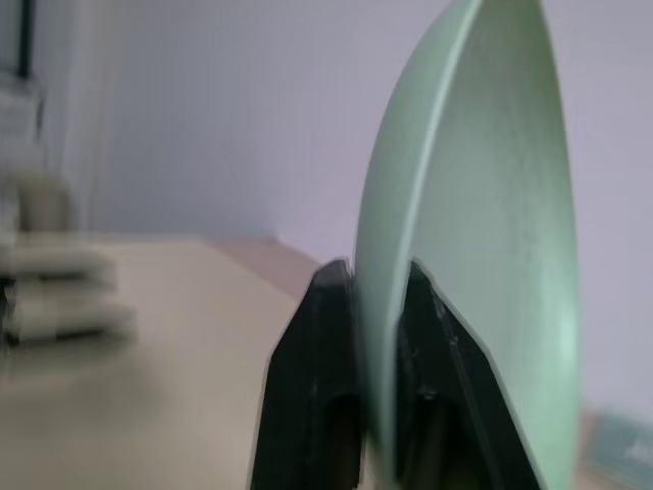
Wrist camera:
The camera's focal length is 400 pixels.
**Which object lies further away from the lens, the point at 570,195 or the point at 389,347? Use a full sentence.**
Out of the point at 570,195 and the point at 389,347, the one further from the camera is the point at 570,195.

**What is the distance between the camera and the point at 318,303? Use a full sentence.**
The scene depth at the point at 318,303 is 67mm.

**What's the distance from my viewpoint to the point at 535,412? Use a full sentence.**
The image puts the point at 535,412 at a depth of 178mm.

